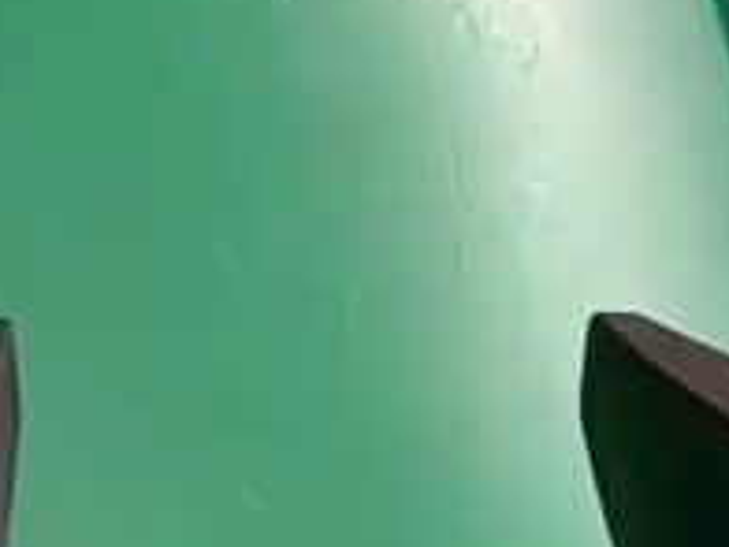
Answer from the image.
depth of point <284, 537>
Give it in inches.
Approximately 11.4in.
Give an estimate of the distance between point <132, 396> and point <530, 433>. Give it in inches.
roughly 5.8in
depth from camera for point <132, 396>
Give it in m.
0.262m, roughly.
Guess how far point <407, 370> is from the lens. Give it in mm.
Roughly 332mm from the viewpoint.
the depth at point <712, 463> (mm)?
Close to 92mm.
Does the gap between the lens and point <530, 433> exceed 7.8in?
Yep
